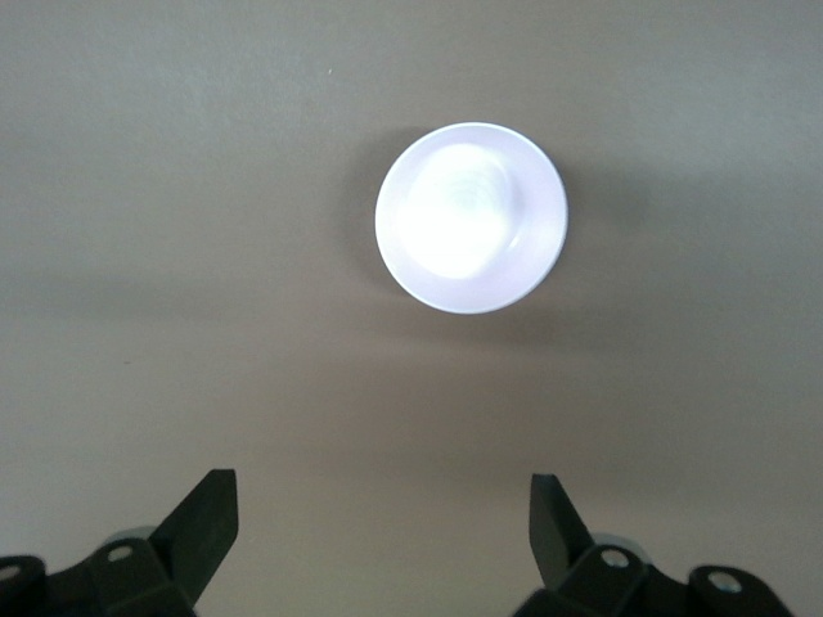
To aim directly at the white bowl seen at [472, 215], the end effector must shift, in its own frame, up.
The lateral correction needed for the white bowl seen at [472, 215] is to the right.
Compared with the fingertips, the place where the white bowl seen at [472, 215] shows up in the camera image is higher.
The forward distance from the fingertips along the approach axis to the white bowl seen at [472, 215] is 19.2cm.
